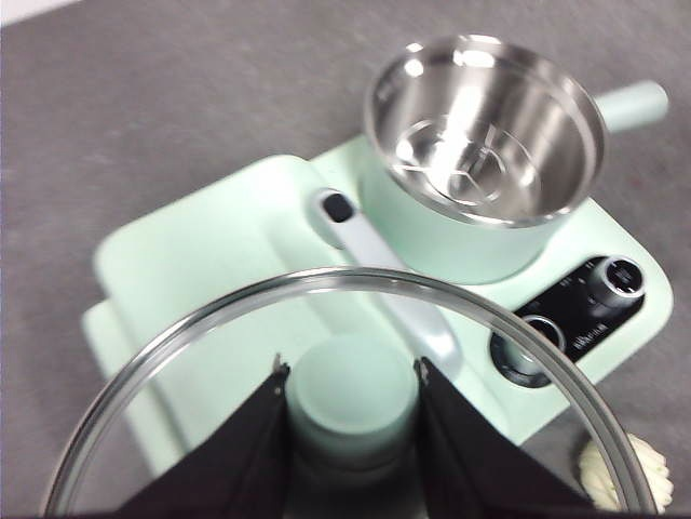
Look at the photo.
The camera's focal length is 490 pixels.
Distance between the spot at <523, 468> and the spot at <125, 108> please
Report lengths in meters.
From the spot at <523, 468> to the spot at <125, 108> it is 0.520 meters.
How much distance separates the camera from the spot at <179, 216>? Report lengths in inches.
The spot at <179, 216> is at a depth of 13.2 inches.
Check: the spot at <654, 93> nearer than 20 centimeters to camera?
No.
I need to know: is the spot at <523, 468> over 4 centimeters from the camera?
Yes.
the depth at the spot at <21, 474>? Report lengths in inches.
The range from the camera to the spot at <21, 474> is 13.2 inches.
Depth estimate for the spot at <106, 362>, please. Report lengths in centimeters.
Measured from the camera, the spot at <106, 362> is 29.6 centimeters away.
